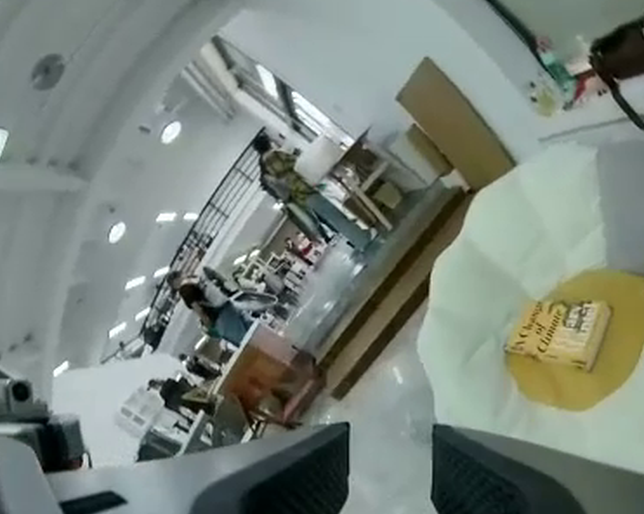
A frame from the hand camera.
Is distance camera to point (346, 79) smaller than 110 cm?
Nope
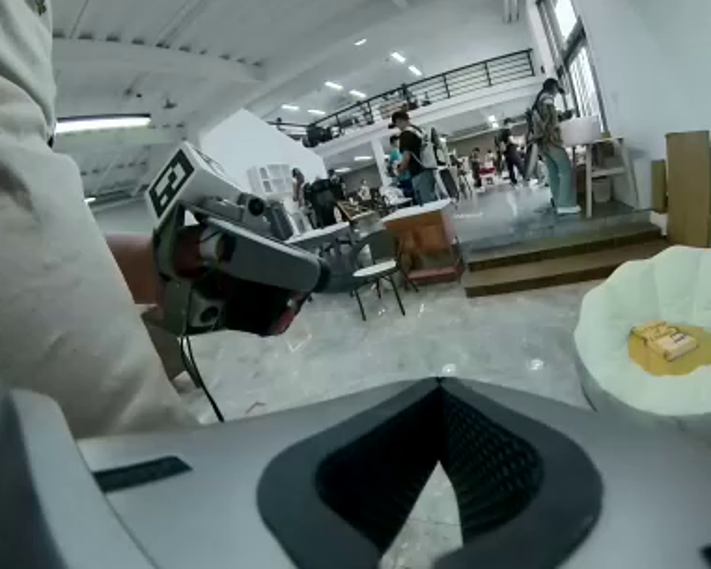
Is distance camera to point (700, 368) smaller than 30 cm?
Nope
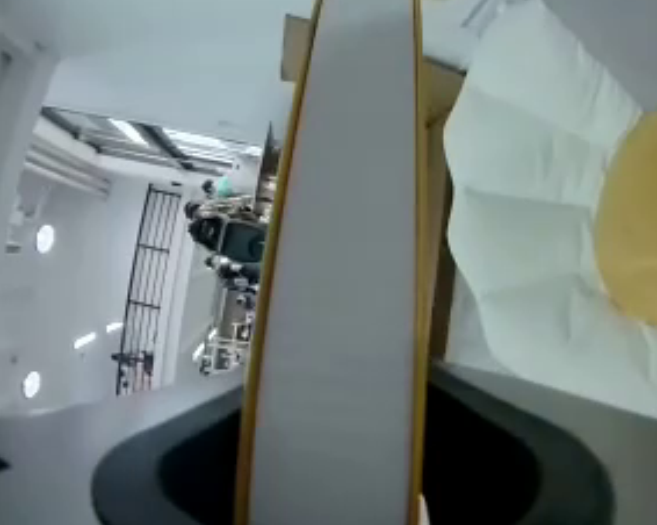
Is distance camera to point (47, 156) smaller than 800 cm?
Yep
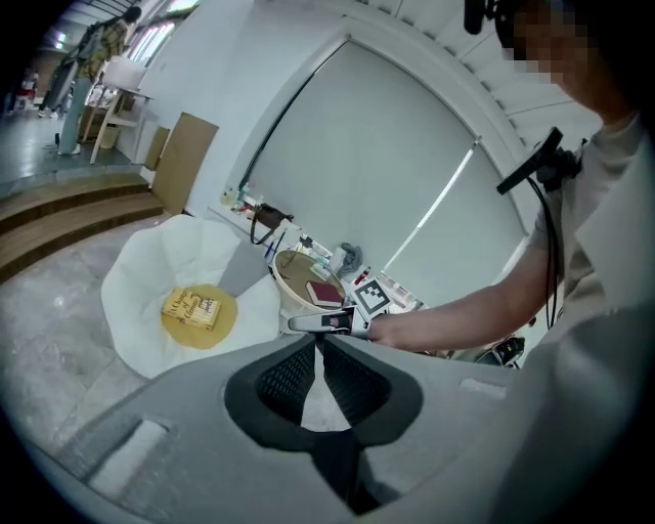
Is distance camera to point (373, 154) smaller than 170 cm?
Yep
